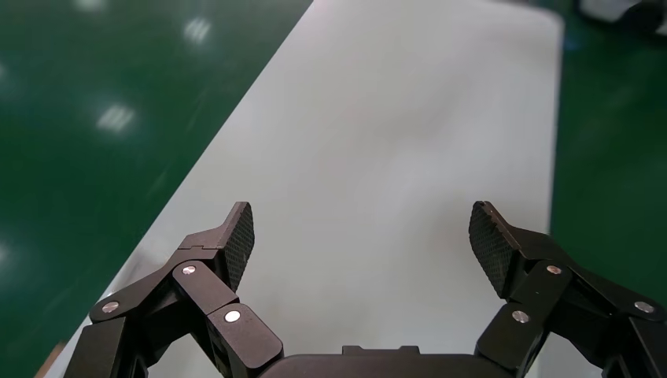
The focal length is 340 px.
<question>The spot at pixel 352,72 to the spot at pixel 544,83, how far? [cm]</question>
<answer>Around 41 centimeters</answer>
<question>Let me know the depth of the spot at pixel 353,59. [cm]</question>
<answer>Around 68 centimeters</answer>
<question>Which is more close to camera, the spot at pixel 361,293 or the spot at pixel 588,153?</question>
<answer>The spot at pixel 361,293</answer>
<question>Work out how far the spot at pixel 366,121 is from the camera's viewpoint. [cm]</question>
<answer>Around 62 centimeters</answer>
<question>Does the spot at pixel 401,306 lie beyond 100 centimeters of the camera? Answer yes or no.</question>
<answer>No</answer>
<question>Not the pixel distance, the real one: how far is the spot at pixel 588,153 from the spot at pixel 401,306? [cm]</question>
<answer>Around 50 centimeters</answer>
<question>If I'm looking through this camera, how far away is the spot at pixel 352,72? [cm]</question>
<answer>Around 66 centimeters</answer>
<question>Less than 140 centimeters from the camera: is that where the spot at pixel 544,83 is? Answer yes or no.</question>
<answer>Yes</answer>
